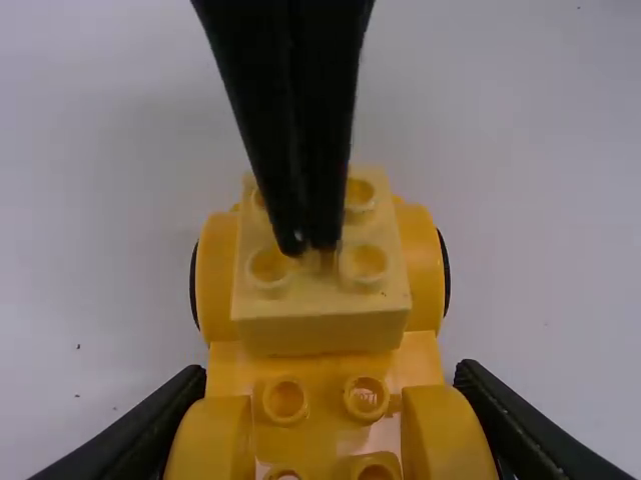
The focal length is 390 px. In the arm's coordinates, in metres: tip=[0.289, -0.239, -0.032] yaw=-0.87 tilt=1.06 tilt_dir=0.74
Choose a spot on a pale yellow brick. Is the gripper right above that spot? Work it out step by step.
Pale yellow brick: pixel (321, 311)
Spot straight below the gripper: (331, 385)
Gap right in the image ≈ 0.000 m
Gap up in the image ≈ 0.004 m
Image right, in the arm's axes = (cos(yaw), sin(yaw)) = (cos(-0.87), sin(-0.87)) = (0.645, -0.764)
Image up, in the arm's axes = (-sin(yaw), cos(yaw)) = (0.764, 0.645)
Move = gap right · image right + gap up · image up = 0.000 · (0.645, -0.764) + 0.004 · (0.764, 0.645) = (0.003, 0.003) m
Goal = tip + move = (0.289, -0.239) + (0.003, 0.003) = (0.292, -0.236) m
Distance to move = √(0.003² + 0.003²) = 0.004 m
Lined up (within 0.02 m)? 0.004 < 0.02, so yes
